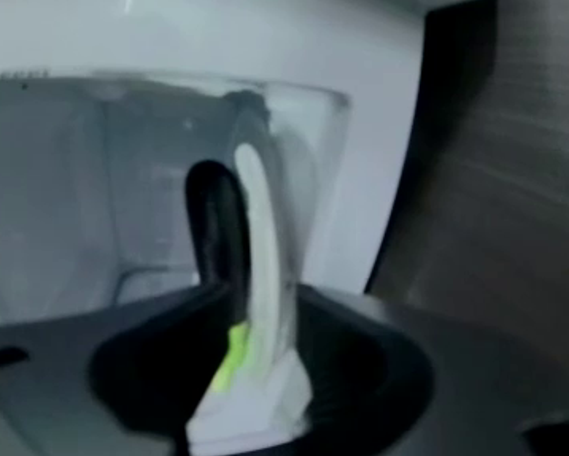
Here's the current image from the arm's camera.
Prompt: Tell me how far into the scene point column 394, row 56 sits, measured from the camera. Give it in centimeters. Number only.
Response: 6.9

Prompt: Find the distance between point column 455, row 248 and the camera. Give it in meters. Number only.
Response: 0.096

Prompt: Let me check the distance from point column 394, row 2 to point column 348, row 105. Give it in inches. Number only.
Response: 1.7

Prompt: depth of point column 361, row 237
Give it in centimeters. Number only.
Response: 11.0

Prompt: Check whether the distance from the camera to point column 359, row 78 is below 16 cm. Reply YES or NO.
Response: YES

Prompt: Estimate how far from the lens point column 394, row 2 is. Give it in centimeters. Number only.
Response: 5.8

